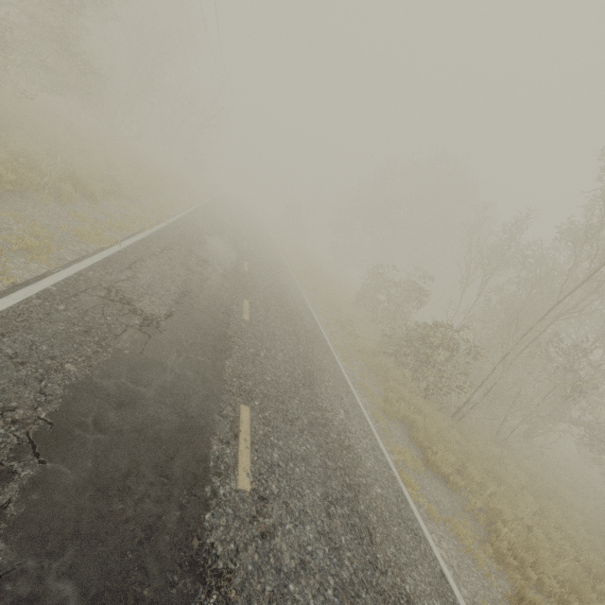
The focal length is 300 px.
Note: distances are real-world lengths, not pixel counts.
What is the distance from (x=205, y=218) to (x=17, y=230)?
12574 mm

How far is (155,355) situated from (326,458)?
3.30m

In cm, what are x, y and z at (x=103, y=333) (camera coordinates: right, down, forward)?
(-304, 47, 462)

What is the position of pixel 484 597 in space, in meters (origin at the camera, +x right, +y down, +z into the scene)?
(2.95, 4.79, 4.90)

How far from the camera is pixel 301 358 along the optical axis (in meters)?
8.22

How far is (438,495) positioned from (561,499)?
25.1 ft

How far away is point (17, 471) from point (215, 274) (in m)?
7.81

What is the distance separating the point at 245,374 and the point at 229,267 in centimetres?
666

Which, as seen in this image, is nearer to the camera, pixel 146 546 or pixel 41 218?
pixel 146 546

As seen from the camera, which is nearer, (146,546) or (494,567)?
(146,546)

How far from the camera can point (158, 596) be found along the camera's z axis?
2379 mm

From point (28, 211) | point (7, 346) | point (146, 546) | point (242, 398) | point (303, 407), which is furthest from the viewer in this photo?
point (28, 211)

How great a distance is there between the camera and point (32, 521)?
234 centimetres

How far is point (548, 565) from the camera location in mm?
6203

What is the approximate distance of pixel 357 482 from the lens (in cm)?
512

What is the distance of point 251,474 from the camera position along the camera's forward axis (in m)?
3.91

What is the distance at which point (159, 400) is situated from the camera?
160 inches

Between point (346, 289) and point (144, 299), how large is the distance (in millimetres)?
25211

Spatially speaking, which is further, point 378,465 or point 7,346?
point 378,465

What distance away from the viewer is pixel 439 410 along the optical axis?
11969 millimetres

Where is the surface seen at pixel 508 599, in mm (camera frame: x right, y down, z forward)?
(3534, 5110, 5199)

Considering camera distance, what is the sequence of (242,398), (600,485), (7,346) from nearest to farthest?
(7,346), (242,398), (600,485)
